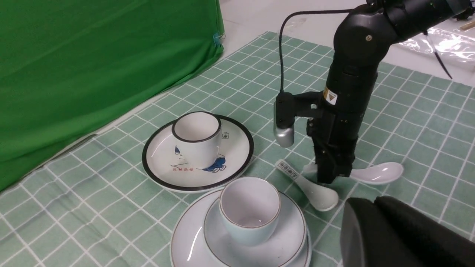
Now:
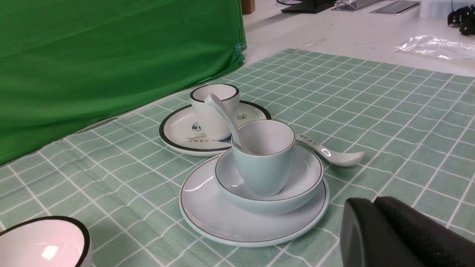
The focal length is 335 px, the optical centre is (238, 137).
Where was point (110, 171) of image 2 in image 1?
[97, 211]
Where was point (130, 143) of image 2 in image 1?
[113, 172]
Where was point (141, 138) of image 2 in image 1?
[123, 164]
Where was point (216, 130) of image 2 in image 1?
[200, 161]
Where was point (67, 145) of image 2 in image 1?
[49, 176]
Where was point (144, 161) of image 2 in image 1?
[130, 196]
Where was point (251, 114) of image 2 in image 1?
[233, 134]
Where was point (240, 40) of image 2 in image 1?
[218, 29]
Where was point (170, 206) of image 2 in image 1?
[161, 257]
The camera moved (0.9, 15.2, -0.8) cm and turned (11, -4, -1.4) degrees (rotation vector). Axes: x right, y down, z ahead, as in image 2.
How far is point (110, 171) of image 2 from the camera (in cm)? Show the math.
In image 1: (97, 211)
Lens distortion: small
With the camera's turn undone = (97, 211) rotated by (-11, 4, 1.4) degrees = (113, 276)
Disparity in y = 276 - 171 = 105 px
Pixels from centre = 276 - 137 = 139 px
Depth = (focal length * move down - pixels from centre * move ahead) / disparity = (335 * 15.2 - 139 * (-0.8)) / 105 = (5092 - (-111.2)) / 105 = 5203.2 / 105 = 49.6 cm
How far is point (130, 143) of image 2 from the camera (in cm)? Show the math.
In image 1: (113, 172)
Lens distortion: small
With the camera's turn undone = (113, 172) rotated by (-11, 4, 1.4) degrees = (133, 235)
Disparity in y = 235 - 143 = 92 px
Pixels from centre = 235 - 137 = 98 px
Depth = (focal length * move down - pixels from centre * move ahead) / disparity = (335 * 15.2 - 98 * (-0.8)) / 92 = (5092 - (-78.4)) / 92 = 5170.4 / 92 = 56.2 cm
